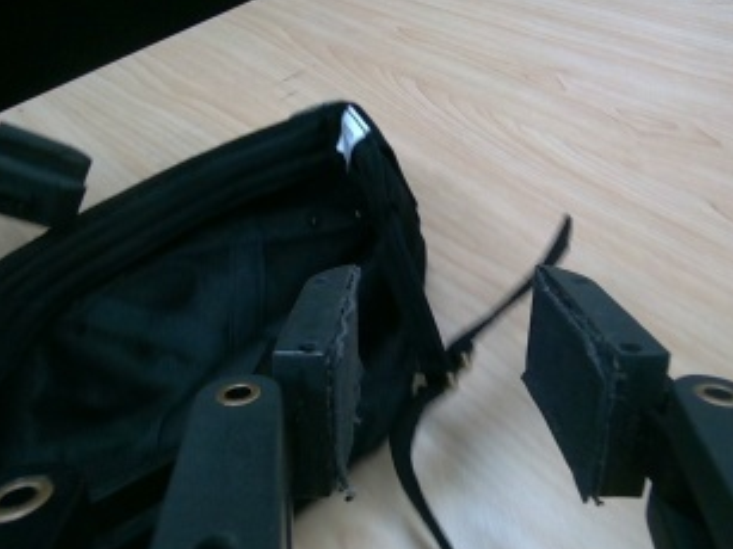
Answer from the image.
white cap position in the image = White cap not visible
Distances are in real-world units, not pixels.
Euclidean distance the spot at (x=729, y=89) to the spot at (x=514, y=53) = 139 mm
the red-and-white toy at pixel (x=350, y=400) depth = Not found
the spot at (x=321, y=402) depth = 73 mm
